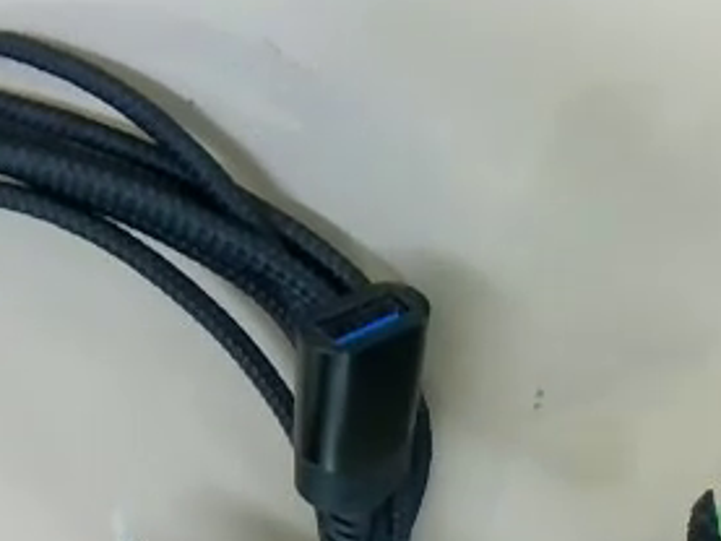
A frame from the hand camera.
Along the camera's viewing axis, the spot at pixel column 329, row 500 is 5 in out.
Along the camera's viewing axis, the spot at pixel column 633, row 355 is 6 in out.
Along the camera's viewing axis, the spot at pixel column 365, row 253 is 6 in out.
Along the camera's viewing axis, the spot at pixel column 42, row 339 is 6 in out.
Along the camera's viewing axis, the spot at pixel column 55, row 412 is 6 in out.
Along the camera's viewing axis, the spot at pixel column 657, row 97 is 6 in out.
